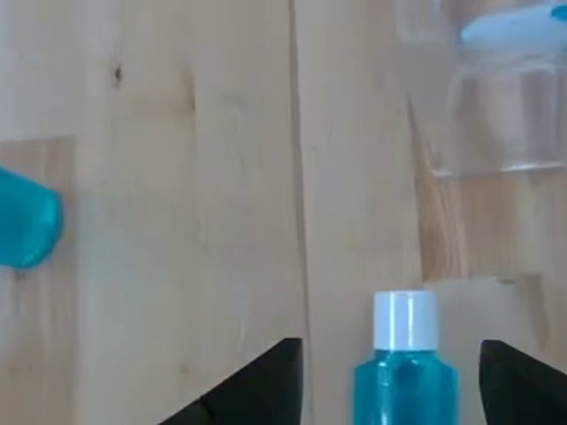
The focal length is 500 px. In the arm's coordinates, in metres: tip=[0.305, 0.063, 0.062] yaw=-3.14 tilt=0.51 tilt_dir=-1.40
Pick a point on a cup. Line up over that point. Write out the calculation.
Cup: at (512, 128)
Spot straight below the gripper: (392, 354)
Gap right in the picture ≈ 0.046 m
Gap up in the picture ≈ 0.085 m
Picture right, in the arm's axes = (cos(yaw), sin(yaw)) = (cos(-3.14), sin(-3.14)) = (-1.000, -0.002)
Picture up, in the arm's axes = (-sin(yaw), cos(yaw)) = (0.002, -1.000)
Move = gap right × picture right + gap up × picture up = 0.046 × (-1.000, -0.002) + 0.085 × (0.002, -1.000) = (-0.046, -0.085) m
Goal = tip + move = (0.305, 0.063) + (-0.046, -0.085) = (0.259, -0.022) m
Length of the move = √((-0.046)² + (-0.085)²) = 0.097 m
Lined up before the move (within 0.02 m)? 0.097 ≥ 0.02, so no
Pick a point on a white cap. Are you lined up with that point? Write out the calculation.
White cap: at (406, 322)
Spot straight below the gripper: (392, 354)
Gap right in the picture ≈ 0.005 m
Gap up in the picture ≈ 0.011 m
Picture right, in the arm's axes = (cos(yaw), sin(yaw)) = (cos(-3.14), sin(-3.14)) = (-1.000, -0.002)
Picture up, in the arm's axes = (-sin(yaw), cos(yaw)) = (0.002, -1.000)
Move = gap right × picture right + gap up × picture up = 0.005 × (-1.000, -0.002) + 0.011 × (0.002, -1.000) = (-0.005, -0.011) m
Goal = tip + move = (0.305, 0.063) + (-0.005, -0.011) = (0.300, 0.052) m
Length of the move = √((-0.005)² + (-0.011)²) = 0.012 m
Lined up (within 0.02 m)? 0.012 < 0.02, so yes
